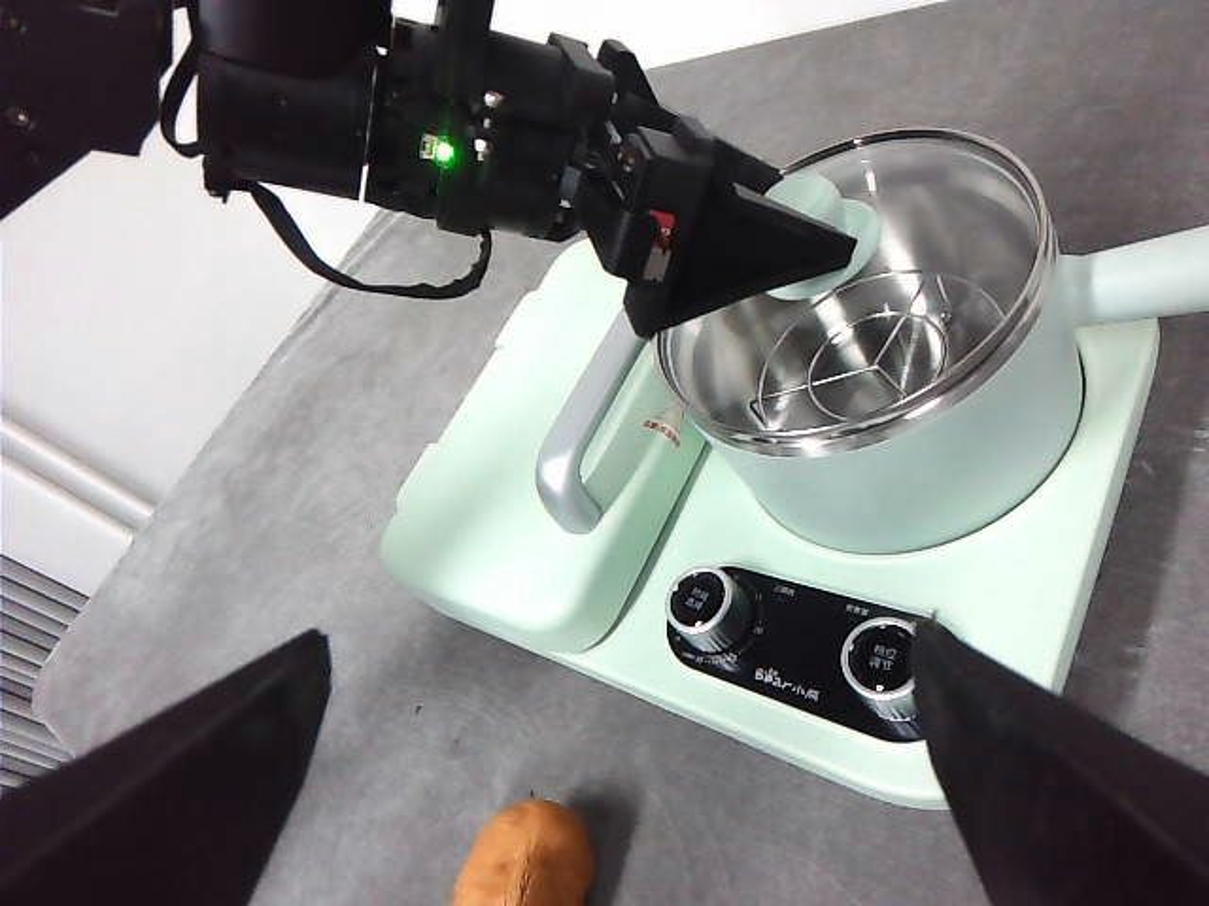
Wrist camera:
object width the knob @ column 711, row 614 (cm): 4
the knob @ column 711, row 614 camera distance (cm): 36
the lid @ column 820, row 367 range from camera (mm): 381
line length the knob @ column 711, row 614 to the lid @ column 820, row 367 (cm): 12
